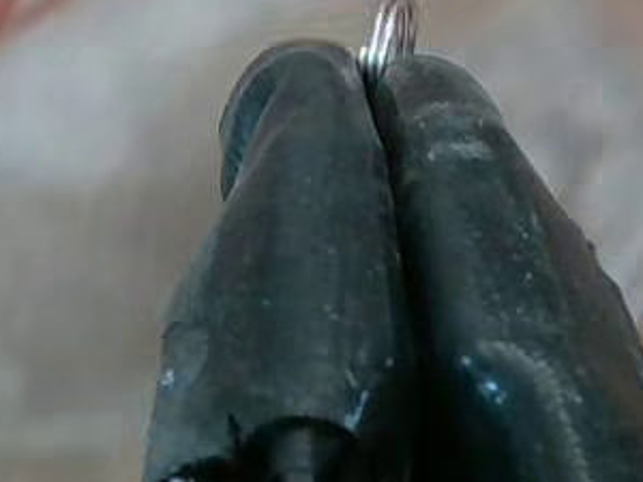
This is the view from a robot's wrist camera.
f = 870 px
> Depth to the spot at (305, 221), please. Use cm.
about 6.2 cm
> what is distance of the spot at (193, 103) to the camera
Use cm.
about 16.6 cm
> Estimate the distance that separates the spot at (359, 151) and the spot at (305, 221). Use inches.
about 0.4 in
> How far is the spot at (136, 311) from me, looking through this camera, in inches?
about 7.5 in
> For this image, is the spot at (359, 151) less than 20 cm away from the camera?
yes
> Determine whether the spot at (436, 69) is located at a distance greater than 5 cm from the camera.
yes
